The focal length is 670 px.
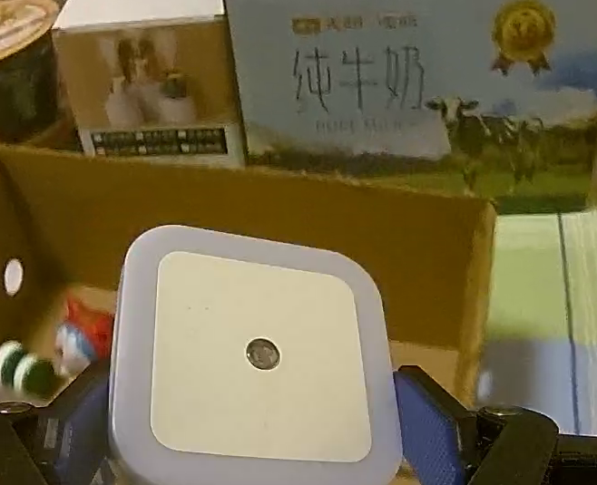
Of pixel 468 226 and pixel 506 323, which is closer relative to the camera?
pixel 468 226

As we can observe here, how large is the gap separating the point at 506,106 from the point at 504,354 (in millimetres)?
174

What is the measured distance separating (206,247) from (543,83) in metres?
0.382

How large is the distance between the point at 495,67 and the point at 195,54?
0.685ft

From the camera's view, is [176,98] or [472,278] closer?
[472,278]

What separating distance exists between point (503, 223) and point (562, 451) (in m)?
0.460

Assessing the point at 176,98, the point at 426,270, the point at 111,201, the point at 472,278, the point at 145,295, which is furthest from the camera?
the point at 176,98

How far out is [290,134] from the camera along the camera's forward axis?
1.610 feet

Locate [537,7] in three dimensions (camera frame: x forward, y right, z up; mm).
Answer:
(412, 160, 154)

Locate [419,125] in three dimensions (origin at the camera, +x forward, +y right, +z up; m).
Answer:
(0.479, 0.087, 0.083)

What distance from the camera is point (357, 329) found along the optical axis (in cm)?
13.9

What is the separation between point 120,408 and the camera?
0.369ft

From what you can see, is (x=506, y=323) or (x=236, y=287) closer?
(x=236, y=287)

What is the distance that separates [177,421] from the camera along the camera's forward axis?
115 millimetres

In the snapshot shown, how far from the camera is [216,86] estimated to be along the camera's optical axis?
47.5 cm

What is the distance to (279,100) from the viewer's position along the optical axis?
473 millimetres

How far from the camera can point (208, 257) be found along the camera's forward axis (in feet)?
0.454

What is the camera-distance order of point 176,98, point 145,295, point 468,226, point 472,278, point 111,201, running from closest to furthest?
point 145,295 < point 472,278 < point 468,226 < point 111,201 < point 176,98

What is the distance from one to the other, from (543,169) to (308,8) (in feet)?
0.722

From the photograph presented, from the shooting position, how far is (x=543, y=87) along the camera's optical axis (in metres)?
0.451

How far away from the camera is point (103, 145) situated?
0.515 meters

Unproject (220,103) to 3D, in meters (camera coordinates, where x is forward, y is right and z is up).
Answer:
(0.484, -0.057, 0.101)
